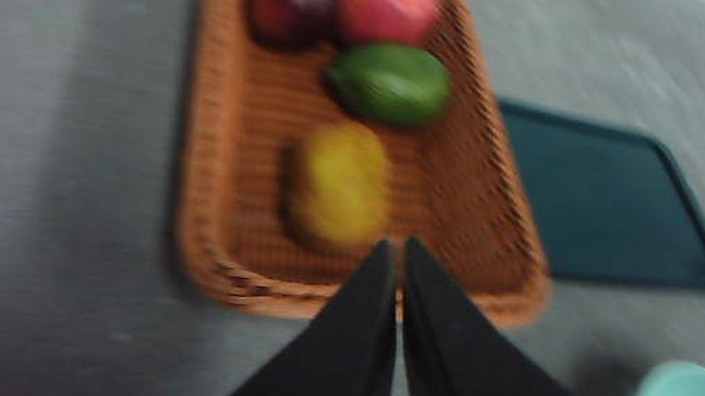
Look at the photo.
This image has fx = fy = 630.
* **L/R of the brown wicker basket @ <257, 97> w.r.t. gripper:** left
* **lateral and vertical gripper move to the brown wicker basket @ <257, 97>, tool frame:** left 0.090 m / down 0.063 m
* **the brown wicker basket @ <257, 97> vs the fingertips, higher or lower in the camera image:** higher
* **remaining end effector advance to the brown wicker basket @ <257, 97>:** 0.268 m
